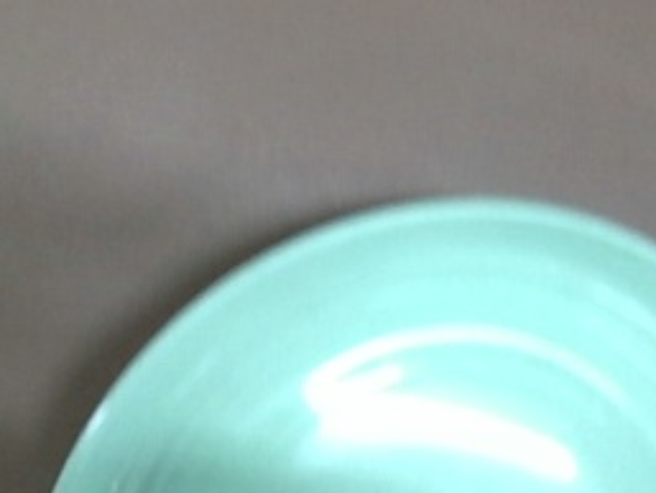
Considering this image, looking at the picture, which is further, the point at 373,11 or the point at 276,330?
the point at 373,11

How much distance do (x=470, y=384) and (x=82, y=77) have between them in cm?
11.3

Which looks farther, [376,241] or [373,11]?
[373,11]

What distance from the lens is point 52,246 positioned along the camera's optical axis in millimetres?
227

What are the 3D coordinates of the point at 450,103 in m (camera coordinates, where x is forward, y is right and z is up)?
(0.243, 0.030, 0.035)

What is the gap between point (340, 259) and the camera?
21.5 cm

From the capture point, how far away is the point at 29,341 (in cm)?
22.5

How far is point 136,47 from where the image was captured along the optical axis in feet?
0.763

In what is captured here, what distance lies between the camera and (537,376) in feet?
0.764

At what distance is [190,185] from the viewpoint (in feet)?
0.762

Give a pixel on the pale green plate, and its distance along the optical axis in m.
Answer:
(639,364), 0.232 m

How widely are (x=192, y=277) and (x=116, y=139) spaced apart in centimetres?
3.5

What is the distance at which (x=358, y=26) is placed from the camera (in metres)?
0.240

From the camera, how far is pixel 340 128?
0.782 ft

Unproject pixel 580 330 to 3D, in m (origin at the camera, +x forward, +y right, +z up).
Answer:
(0.231, 0.060, -0.020)

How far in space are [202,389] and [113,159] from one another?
5.7 cm
